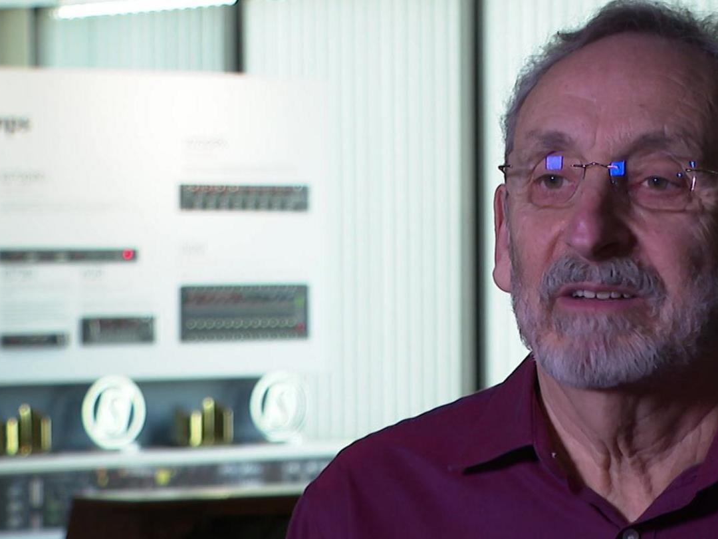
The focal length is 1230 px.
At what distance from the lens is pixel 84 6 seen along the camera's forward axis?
464cm

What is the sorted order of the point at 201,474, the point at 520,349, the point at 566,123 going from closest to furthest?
the point at 566,123, the point at 201,474, the point at 520,349

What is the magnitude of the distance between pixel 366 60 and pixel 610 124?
12.9 ft

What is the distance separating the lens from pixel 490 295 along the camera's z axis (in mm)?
5234

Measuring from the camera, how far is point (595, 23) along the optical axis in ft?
4.49

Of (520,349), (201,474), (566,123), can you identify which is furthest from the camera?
(520,349)

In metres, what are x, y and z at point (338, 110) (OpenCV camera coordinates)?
(-0.09, -0.65, 5.07)

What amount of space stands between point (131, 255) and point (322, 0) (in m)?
1.56

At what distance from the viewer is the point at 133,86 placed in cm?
421

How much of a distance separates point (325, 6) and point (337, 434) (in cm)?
179

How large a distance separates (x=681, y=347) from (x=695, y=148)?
8.2 inches

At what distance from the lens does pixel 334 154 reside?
5050 mm

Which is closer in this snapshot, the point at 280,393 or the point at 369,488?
the point at 369,488

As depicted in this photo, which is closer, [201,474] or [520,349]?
[201,474]

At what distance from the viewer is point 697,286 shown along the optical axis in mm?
1238

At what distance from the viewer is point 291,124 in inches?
172

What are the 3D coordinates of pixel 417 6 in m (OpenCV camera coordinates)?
(0.24, -1.10, 5.15)

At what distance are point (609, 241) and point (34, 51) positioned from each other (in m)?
4.64

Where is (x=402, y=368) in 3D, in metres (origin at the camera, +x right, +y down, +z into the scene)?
(0.18, 0.41, 5.16)

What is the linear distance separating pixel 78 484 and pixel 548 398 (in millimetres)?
3018

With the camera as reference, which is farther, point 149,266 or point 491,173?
point 491,173

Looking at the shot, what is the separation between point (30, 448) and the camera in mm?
4134

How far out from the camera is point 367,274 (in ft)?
16.8
